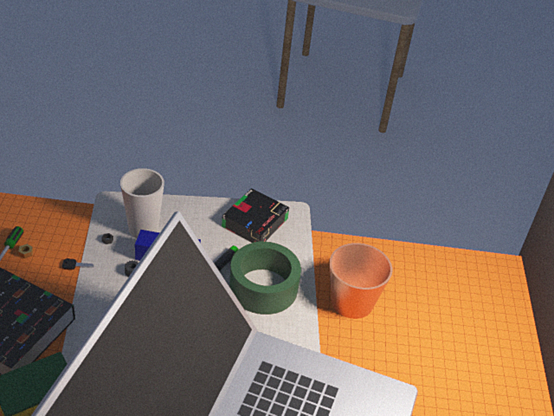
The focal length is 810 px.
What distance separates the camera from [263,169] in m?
2.67

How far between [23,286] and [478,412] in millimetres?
657

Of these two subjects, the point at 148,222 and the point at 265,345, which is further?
the point at 148,222

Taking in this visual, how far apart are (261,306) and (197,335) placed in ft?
0.52

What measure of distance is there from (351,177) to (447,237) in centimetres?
38.5

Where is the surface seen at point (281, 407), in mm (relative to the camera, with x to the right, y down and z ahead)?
(6, 262, 1061)

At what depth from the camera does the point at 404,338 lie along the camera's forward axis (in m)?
1.18

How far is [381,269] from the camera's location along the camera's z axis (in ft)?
3.94

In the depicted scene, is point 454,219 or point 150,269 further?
point 454,219

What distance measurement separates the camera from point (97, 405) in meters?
0.88

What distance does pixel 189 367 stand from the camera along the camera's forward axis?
1.02m

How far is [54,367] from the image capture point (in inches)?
41.46

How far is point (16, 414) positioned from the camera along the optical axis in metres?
1.01

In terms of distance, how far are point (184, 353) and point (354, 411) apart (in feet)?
0.79

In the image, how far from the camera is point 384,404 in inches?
42.54

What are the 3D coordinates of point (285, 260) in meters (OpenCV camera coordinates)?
(0.012, 0.079, 1.222)

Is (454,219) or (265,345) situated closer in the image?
(265,345)
